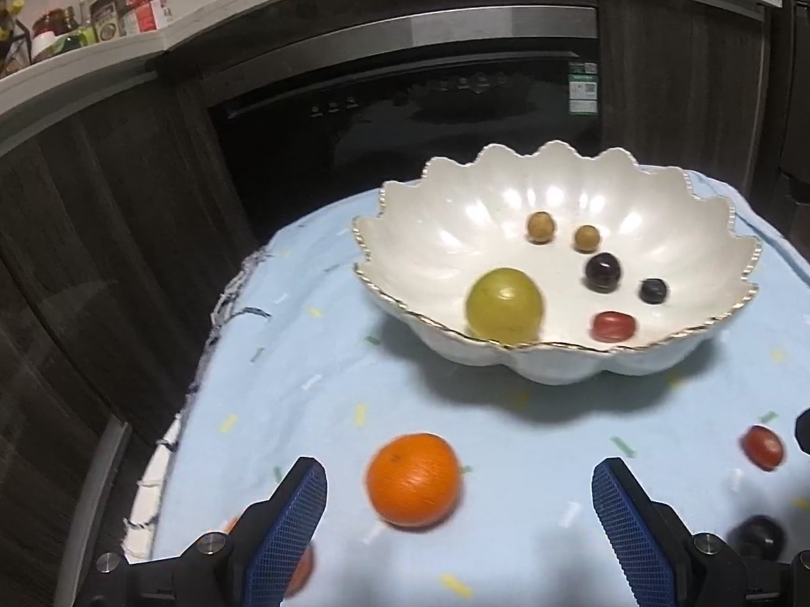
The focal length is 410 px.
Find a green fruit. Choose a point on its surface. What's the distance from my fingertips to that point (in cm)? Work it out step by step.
Where the fingertips would meet: at (460, 462), depth ~ 13.1 cm
Green fruit: at (505, 304), depth ~ 22.2 cm
Forward = object depth - fingertip depth = 22.2 - 13.1 = 9.1 cm
Right of the fingertips ~ 2.4 cm
Down from the fingertips ~ -6.4 cm
Total distance = sqrt(forward**2 + right**2 + down**2) = sqrt(9.1**2 + 2.4**2 + (-6.4)**2) = 11.4 cm
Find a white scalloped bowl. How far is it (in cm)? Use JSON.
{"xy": [439, 230], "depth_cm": 32.6}
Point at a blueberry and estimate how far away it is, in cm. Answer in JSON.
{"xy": [651, 292], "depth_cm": 26.0}
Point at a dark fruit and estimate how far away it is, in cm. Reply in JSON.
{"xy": [603, 269], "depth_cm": 26.7}
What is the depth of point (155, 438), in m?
0.38
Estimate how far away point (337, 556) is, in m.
0.17
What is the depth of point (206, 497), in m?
0.20
